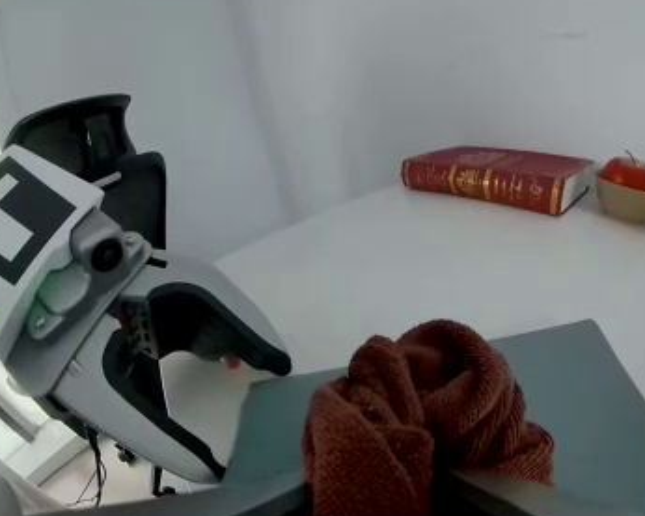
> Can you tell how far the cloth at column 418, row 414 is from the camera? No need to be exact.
8 centimetres.
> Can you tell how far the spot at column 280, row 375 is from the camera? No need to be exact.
18 centimetres.
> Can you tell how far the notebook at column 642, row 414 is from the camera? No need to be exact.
6 centimetres.
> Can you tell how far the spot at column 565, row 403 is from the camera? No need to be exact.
9 centimetres.
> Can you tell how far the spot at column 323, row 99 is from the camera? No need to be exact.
90 centimetres.
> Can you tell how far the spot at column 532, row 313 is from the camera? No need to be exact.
16 centimetres.
